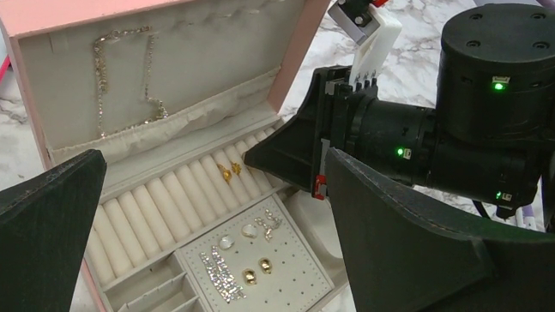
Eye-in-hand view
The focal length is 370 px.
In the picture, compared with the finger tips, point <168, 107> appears higher.
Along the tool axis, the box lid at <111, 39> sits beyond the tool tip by 8.6 centimeters.
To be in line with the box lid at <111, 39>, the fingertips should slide 6.1 centimeters left.
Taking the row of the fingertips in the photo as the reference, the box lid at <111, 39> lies above it.
